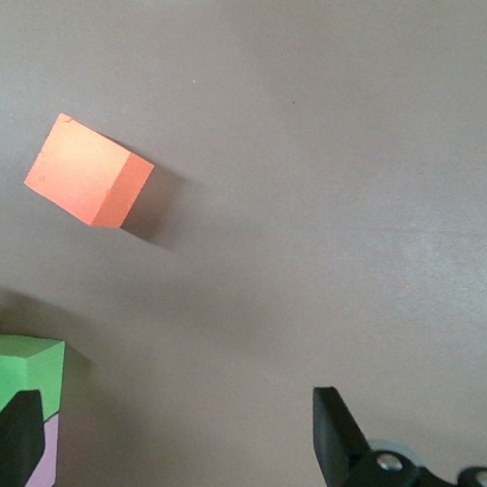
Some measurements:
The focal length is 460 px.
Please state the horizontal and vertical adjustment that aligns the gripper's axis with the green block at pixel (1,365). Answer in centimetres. 14 centimetres to the left, 6 centimetres down.
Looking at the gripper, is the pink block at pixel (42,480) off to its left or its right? Left.
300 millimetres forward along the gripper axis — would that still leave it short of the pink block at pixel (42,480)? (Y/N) N.
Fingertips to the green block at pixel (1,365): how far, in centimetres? 22 centimetres.
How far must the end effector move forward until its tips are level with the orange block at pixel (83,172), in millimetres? 167 millimetres.
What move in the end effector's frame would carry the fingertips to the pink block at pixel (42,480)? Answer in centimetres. 12 centimetres to the left, 16 centimetres down, 18 centimetres forward.
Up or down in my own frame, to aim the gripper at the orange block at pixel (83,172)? Up.
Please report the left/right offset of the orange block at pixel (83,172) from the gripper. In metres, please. 0.08 metres to the left.
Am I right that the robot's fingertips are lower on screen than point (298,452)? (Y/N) N.
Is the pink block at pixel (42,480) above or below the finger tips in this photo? Below.
